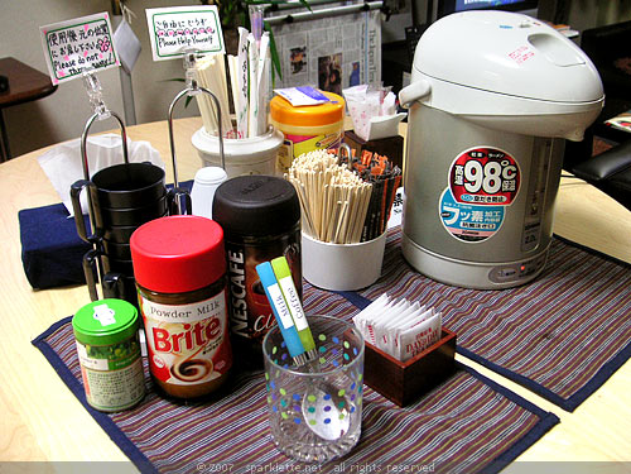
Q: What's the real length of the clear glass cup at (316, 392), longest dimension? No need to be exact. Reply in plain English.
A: Roughly 117mm at its longest.
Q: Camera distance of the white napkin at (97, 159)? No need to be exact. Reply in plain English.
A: Approximately 1067mm.
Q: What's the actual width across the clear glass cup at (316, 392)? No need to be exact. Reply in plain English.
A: roughly 76mm
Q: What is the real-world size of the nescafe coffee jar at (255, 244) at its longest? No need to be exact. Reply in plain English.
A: Around 160mm, longest side.
